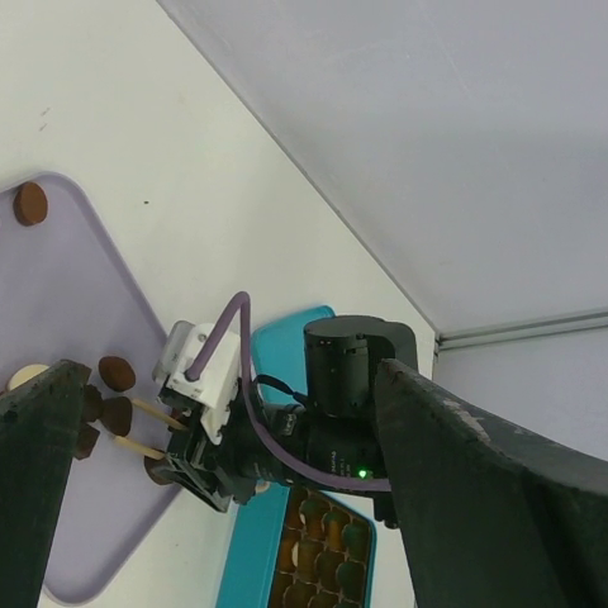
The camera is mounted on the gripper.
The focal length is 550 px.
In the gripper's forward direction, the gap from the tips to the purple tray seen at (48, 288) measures 22.2 cm.
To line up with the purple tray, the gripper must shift left.
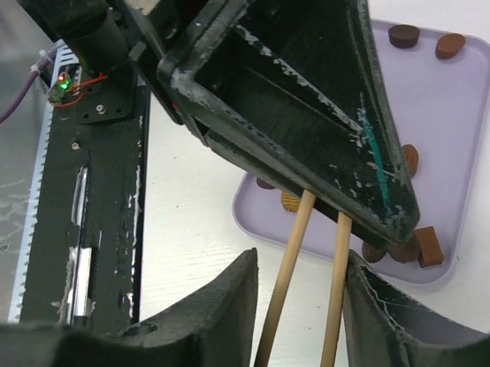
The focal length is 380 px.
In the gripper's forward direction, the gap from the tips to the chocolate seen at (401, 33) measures 36.1 cm.
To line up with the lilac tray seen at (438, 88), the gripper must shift right.
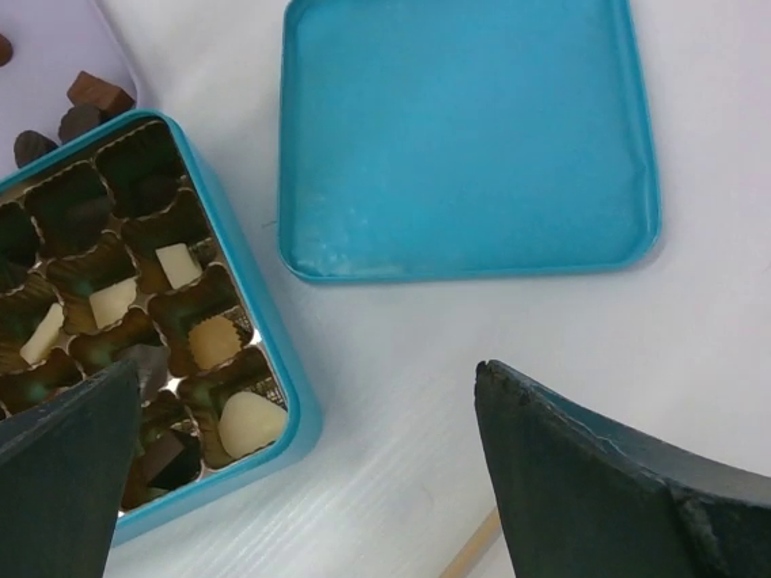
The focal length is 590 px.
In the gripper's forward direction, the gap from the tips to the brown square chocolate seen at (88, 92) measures 23.9 cm.
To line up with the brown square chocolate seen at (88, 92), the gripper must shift left.
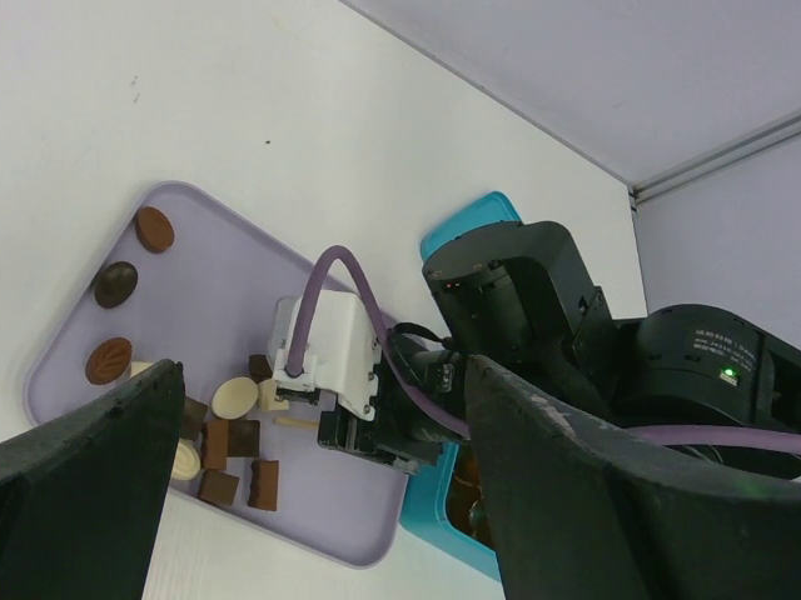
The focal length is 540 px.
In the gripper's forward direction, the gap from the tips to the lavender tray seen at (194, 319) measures 17.5 cm.
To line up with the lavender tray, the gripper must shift left.
